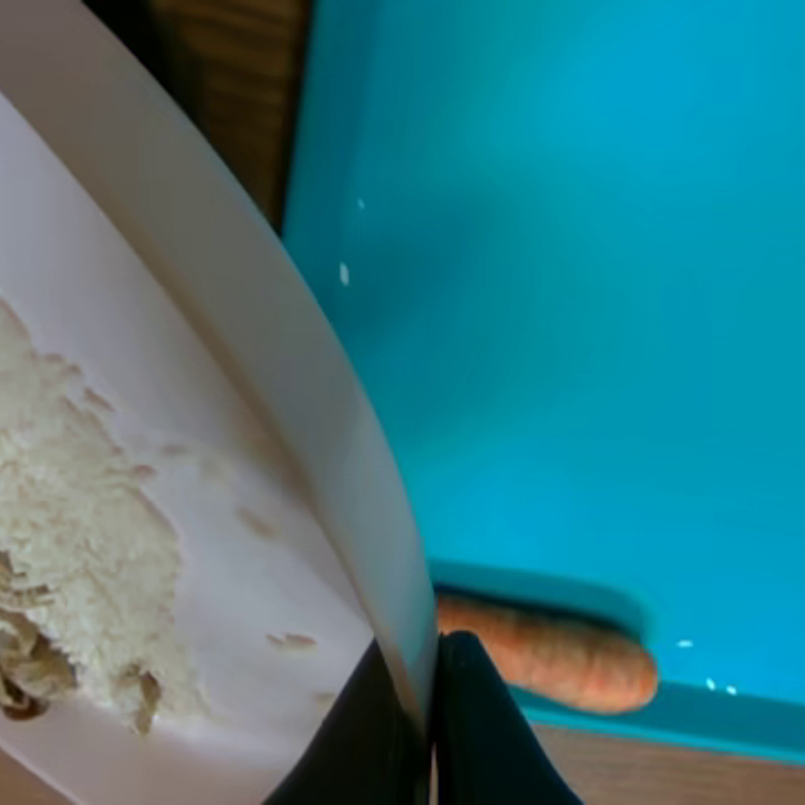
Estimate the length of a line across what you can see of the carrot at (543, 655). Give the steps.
Physical span ≈ 2.5 cm
Edge pixels: (535, 691), (553, 617)
Span in the image = √((553 - 535)² + (691 - 617)²) = 76 px
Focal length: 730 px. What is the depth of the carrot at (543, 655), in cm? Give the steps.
Depth = focal length · physical span / span in the image = 730 · 2.5 / 76 = 24.0 cm
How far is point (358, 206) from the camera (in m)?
0.20
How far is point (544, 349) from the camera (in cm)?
21.8
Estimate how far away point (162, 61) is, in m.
0.19
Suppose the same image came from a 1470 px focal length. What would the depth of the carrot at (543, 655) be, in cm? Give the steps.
Depth = focal length · physical span / span in the image = 1470 · 2.5 / 76 = 48.4 cm
